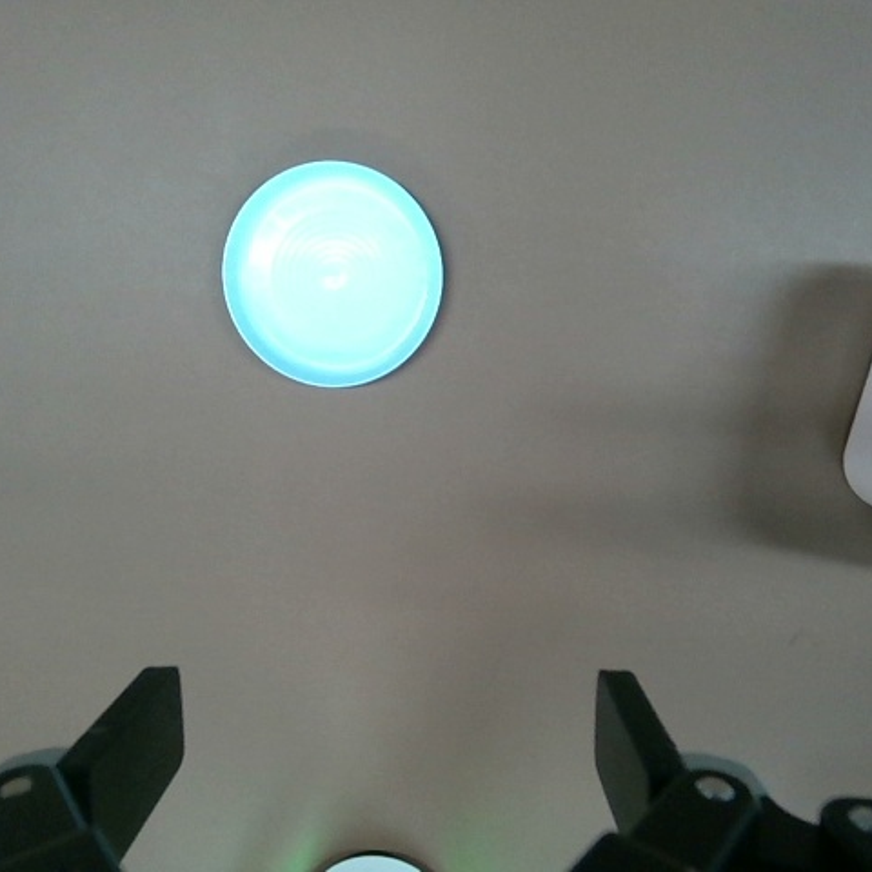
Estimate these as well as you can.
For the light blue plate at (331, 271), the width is 18 cm.
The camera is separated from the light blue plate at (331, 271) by 59 cm.
